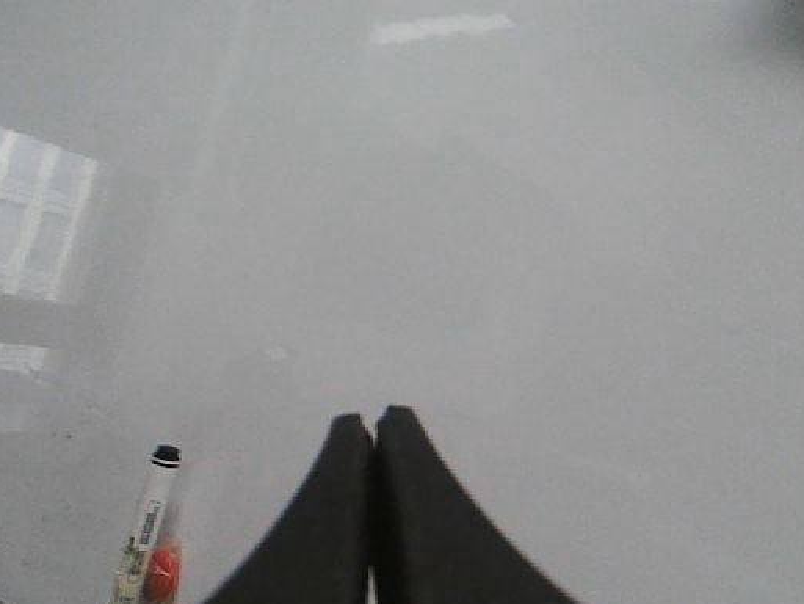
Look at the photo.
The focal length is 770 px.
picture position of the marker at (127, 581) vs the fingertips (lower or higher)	Lower
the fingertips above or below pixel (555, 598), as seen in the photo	Above
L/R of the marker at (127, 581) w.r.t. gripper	Left
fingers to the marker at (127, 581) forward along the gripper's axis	233 mm
